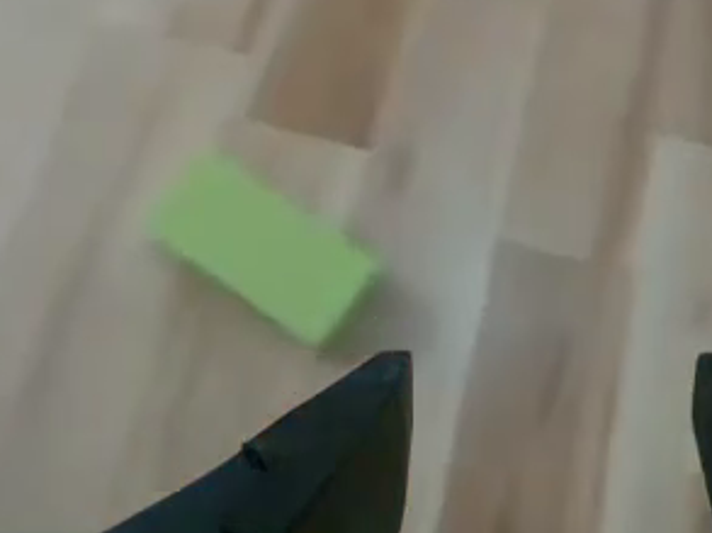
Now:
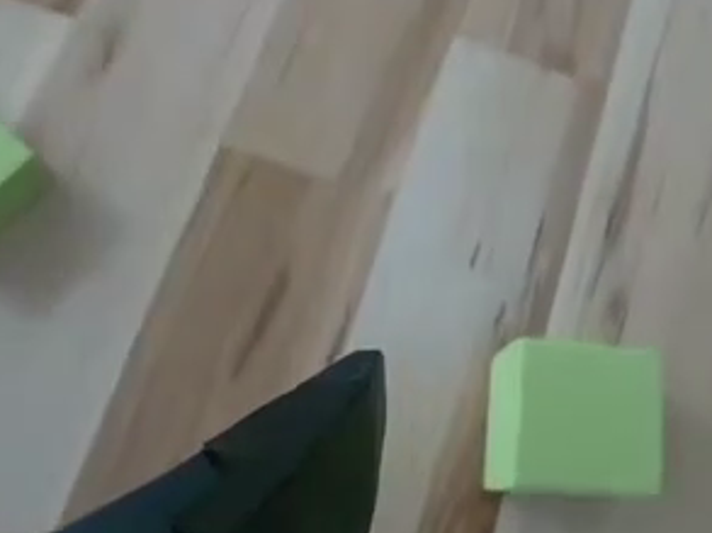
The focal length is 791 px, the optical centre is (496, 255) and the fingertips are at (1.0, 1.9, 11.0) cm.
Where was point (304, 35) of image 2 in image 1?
[544, 143]
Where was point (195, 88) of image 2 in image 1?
[471, 196]
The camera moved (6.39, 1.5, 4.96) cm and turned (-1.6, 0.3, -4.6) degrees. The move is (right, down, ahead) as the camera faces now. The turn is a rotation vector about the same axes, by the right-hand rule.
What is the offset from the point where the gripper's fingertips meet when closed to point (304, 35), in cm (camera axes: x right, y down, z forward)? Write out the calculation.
Same point in image 1: (544, 143)
Lens distortion: small
Without the rotation = (544, 143) rotated by (1.6, -0.3, 4.6) degrees = (550, 125)
Parallax in x = 550 - 304 = 246 px
Pixels from centre = 550 - 496 = 54 px
Depth = (focal length * move right - pixels from centre * move ahead) / parallax = (791 * 6.39 - 54 * 4.96) / 246 = (5054.49 - 267.84) / 246 = 4786.65 / 246 = 19.5 cm
Right of the camera = (x - centre x) * depth / focal length = (304 - 496) * 19.5 / 791 = -4.7 cm
Down from the camera = (y - centre y) * depth / focal length = (35 - 255) * 19.5 / 791 = -5.4 cm
From the fingertips = (right, down, depth) - fingertips = (-4.7, -5.4, 19.5) - (1.0, 1.9, 11.0) = (-5.7, -7.3, 8.5) cm
If I closed now, would that point be between the fingertips? no
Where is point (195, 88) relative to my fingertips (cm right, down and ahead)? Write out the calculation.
Same point in image 1: (471, 196)
Lens distortion: small
Without the rotation = (471, 196) rotated by (1.6, -0.3, 4.6) degrees = (473, 172)
Parallax in x = 473 - 195 = 278 px
Pixels from centre = 473 - 496 = -23 px
Depth = (focal length * move right - pixels from centre * move ahead) / parallax = (791 * 6.39 - (-23) * 4.96) / 278 = (5054.49 - (-114.08)) / 278 = 5168.57 / 278 = 18.6 cm
Right of the camera = (x - centre x) * depth / focal length = (195 - 496) * 18.6 / 791 = -7.1 cm
Down from the camera = (y - centre y) * depth / focal length = (88 - 255) * 18.6 / 791 = -3.9 cm
From the fingertips = (right, down, depth) - fingertips = (-7.1, -3.9, 18.6) - (1.0, 1.9, 11.0) = (-8.1, -5.8, 7.6) cm
If I closed now, would that point be between the fingertips? no
